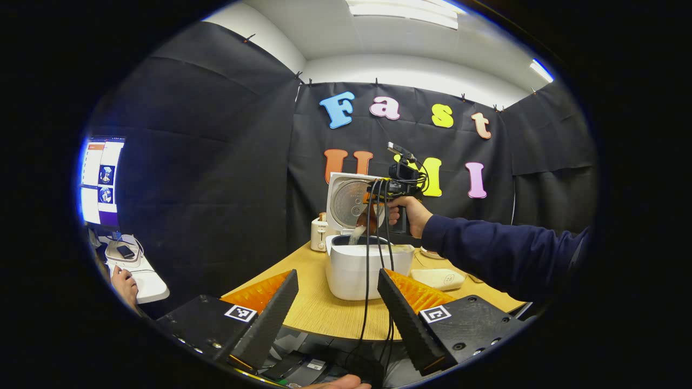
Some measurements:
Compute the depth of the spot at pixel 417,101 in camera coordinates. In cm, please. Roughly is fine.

Estimated at 104 cm.

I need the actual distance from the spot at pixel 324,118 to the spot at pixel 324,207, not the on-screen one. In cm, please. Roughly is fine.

Roughly 72 cm in a straight line.

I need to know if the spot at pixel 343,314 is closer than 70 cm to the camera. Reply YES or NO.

YES

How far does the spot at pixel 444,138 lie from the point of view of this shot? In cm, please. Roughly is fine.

It's roughly 103 cm from the lens.

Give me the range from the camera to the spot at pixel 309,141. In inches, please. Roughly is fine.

43 in or so.

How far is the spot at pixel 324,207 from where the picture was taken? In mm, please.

Somewhere near 1072 mm.

